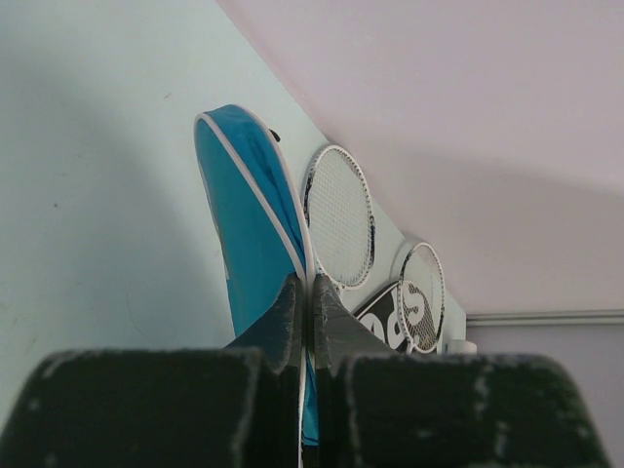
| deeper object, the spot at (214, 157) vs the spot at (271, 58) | the spot at (271, 58) |
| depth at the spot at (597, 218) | 65.8 centimeters |
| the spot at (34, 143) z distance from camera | 29.2 centimeters |
